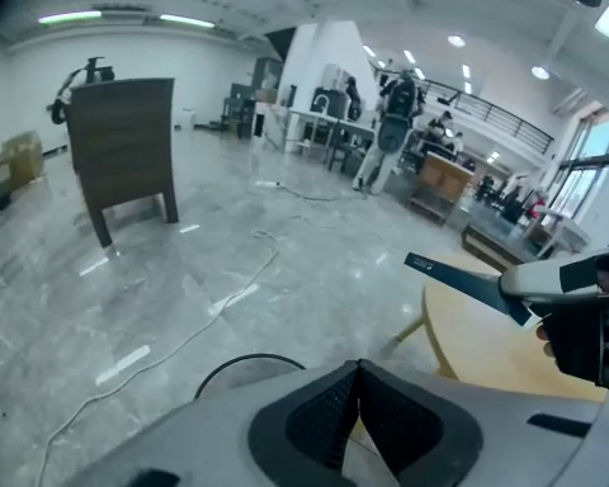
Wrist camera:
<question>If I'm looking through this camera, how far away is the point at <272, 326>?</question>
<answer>I'd say 66.5 centimeters.</answer>
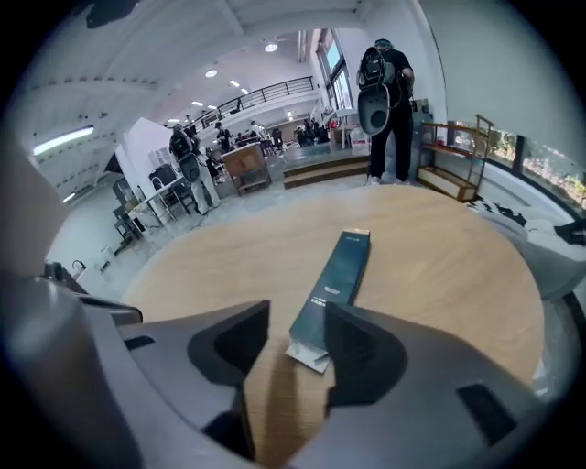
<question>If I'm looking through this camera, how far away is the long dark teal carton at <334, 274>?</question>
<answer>I'd say 15.4 centimeters.</answer>
